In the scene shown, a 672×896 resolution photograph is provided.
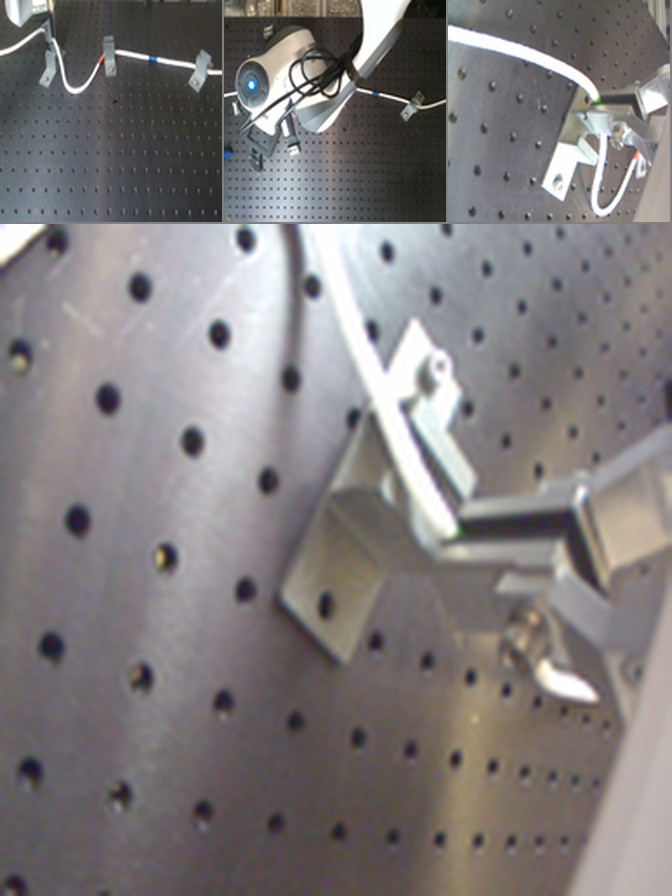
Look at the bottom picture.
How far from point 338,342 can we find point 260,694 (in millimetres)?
86

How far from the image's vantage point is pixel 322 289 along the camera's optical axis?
0.17m

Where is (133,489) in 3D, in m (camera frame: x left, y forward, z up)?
(0.053, 0.135, 0.015)

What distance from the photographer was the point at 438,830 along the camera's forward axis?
202 mm

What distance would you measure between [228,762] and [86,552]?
0.197ft

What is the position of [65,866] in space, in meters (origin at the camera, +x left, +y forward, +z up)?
(0.073, 0.126, -0.060)

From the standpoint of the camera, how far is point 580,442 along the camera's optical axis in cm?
25.5

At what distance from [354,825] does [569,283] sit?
0.22 meters

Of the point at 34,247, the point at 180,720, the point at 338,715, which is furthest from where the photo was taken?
the point at 338,715

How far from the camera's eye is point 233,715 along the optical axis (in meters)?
0.15

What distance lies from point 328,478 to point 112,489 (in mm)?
66

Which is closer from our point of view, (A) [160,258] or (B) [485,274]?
(A) [160,258]

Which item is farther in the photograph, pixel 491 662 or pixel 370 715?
pixel 491 662

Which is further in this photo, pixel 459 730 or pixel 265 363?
pixel 459 730

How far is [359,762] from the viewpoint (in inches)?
7.07

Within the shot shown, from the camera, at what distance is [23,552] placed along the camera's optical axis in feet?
0.39

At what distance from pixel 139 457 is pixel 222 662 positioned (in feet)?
0.16

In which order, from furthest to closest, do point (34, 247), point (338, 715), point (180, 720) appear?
point (338, 715)
point (180, 720)
point (34, 247)

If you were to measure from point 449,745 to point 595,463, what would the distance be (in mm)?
143

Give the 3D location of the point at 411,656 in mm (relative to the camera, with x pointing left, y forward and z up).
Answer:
(-25, 192, -24)

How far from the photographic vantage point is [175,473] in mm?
142

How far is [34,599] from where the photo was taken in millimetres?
121

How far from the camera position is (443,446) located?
15.9 cm
